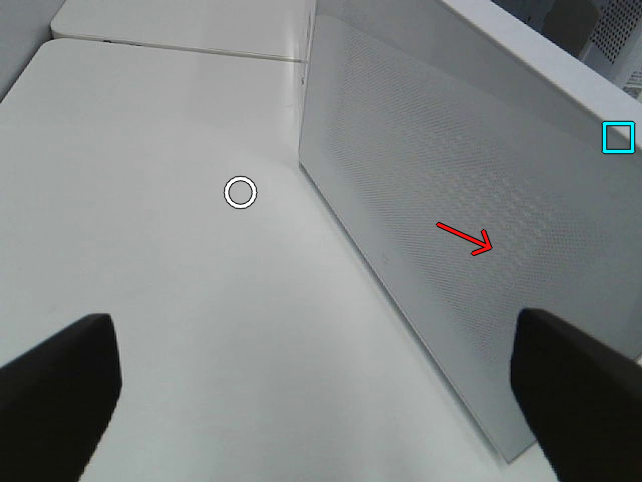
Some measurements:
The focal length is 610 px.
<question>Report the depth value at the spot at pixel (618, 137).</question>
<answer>26.2cm</answer>
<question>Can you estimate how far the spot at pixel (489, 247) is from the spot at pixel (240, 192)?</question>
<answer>29.0cm</answer>
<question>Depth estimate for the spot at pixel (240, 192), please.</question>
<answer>58.7cm</answer>
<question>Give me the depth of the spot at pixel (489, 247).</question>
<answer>36.7cm</answer>
